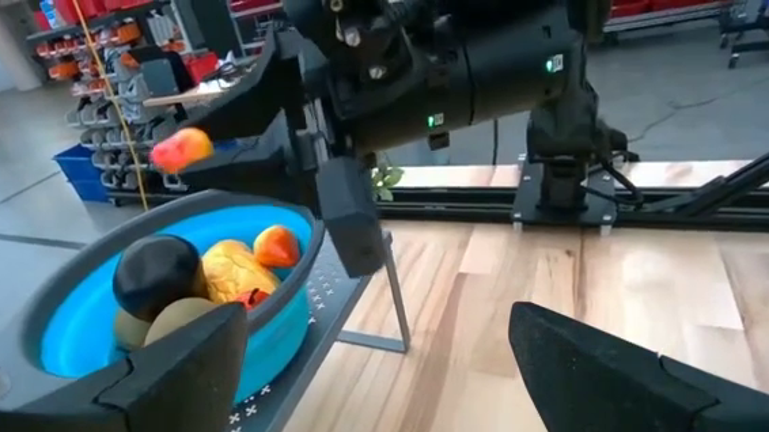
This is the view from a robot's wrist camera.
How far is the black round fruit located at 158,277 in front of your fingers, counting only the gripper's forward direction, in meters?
0.144m
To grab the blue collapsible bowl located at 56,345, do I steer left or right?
left
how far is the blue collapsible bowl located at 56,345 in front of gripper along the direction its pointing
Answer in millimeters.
135mm
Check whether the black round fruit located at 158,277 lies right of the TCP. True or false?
false
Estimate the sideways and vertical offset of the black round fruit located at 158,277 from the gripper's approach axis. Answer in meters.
left 0.121m; down 0.050m
